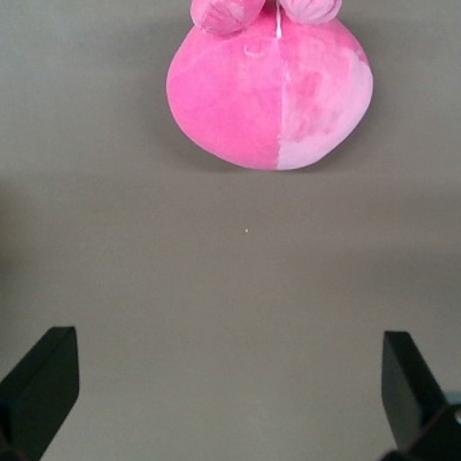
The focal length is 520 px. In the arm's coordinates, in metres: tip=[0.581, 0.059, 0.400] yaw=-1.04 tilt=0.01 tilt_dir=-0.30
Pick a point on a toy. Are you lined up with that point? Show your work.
Toy: at (271, 82)
Where the gripper would land: (252, 170)
Error right in the image ≈ 0.017 m
Error up in the image ≈ 0.091 m
Image right, in the arm's axes = (cos(yaw), sin(yaw)) = (cos(-1.04), sin(-1.04)) = (0.506, -0.862)
Image up, in the arm's axes = (-sin(yaw), cos(yaw)) = (0.862, 0.506)
Move = error right * image right + error up * image up = 0.017 * (0.506, -0.862) + 0.091 * (0.862, 0.506) = (0.087, 0.031) m
Target = tip + move = (0.581, 0.059) + (0.087, 0.031) = (0.668, 0.090) m
Distance to move = sqrt(0.087^2 + 0.031^2) = 0.092 m
Lined up (within 0.02 m)? 0.092 >= 0.02, so no
